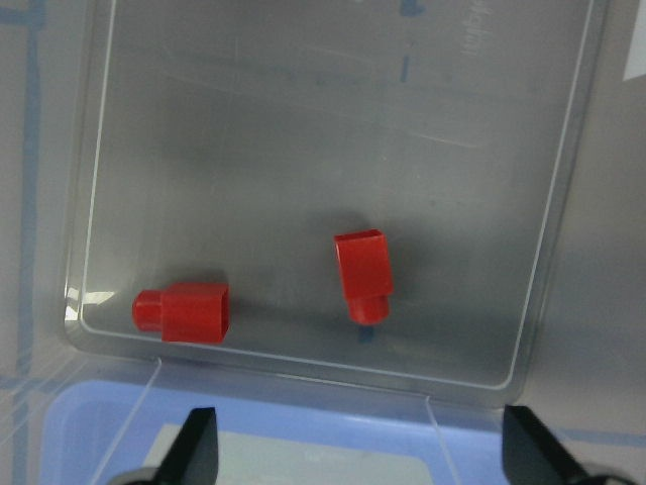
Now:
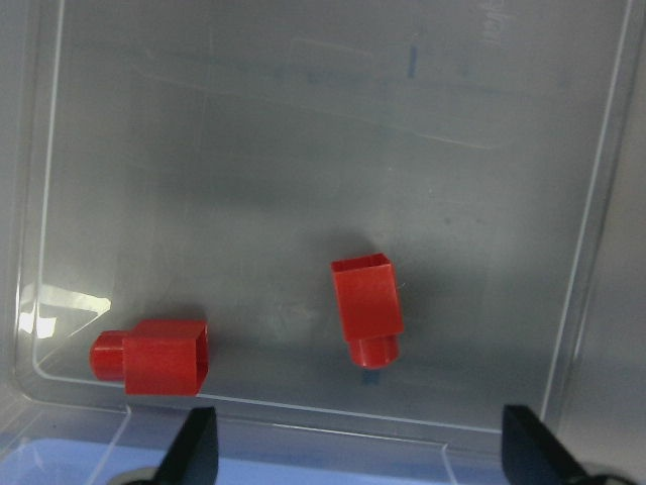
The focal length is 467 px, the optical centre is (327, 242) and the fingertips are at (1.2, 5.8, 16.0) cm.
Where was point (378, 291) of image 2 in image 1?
[373, 258]
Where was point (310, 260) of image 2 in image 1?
[315, 234]
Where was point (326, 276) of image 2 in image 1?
[329, 248]
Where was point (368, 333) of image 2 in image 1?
[365, 293]
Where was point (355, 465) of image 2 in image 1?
[351, 407]
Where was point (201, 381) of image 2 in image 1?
[224, 332]
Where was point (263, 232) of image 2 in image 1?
[276, 211]
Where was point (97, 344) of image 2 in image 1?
[138, 300]
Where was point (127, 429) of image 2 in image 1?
[160, 375]
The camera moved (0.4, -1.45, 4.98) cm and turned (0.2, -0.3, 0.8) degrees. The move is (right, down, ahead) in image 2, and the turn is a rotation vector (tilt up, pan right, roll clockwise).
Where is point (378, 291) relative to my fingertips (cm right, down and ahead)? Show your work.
Same point in image 1: (373, 258)
Lens distortion: small
Without the rotation = (373, 258) rotated by (-0.2, 0.3, -0.8) degrees = (376, 259)
Parallax in y = 259 - 291 = -32 px
Pixels from centre = 259 - 242 = 17 px
Depth = (focal length * move down - pixels from centre * move ahead) / parallax = (467 * (-1.45) - 17 * 4.98) / (-32) = (-677.15 - 84.66) / (-32) = -761.81 / (-32) = 23.8 cm
Right of the camera = (x - centre x) * depth / focal length = (378 - 327) * 23.8 / 467 = 2.6 cm
Down from the camera = (y - centre y) * depth / focal length = (291 - 242) * 23.8 / 467 = 2.5 cm
From the fingertips = (right, down, depth) - fingertips = (2.6, 2.5, 23.8) - (1.2, 5.8, 16.0) = (1.4, -3.3, 7.8) cm
Between the fingers? no
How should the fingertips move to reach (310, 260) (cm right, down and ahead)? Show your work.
Same point in image 1: (315, 234)
Lens distortion: small
Without the rotation = (315, 234) rotated by (-0.2, 0.3, -0.8) degrees = (317, 236)
Parallax in y = 236 - 260 = -24 px
Pixels from centre = 236 - 242 = -6 px
Depth = (focal length * move down - pixels from centre * move ahead) / parallax = (467 * (-1.45) - (-6) * 4.98) / (-24) = (-677.15 - (-29.88)) / (-24) = -647.27 / (-24) = 27.0 cm
Right of the camera = (x - centre x) * depth / focal length = (310 - 327) * 27.0 / 467 = -1.0 cm
Down from the camera = (y - centre y) * depth / focal length = (260 - 242) * 27.0 / 467 = 1.0 cm
From the fingertips = (right, down, depth) - fingertips = (-1.0, 1.0, 27.0) - (1.2, 5.8, 16.0) = (-2.2, -4.8, 11.0) cm
Between the fingers? no
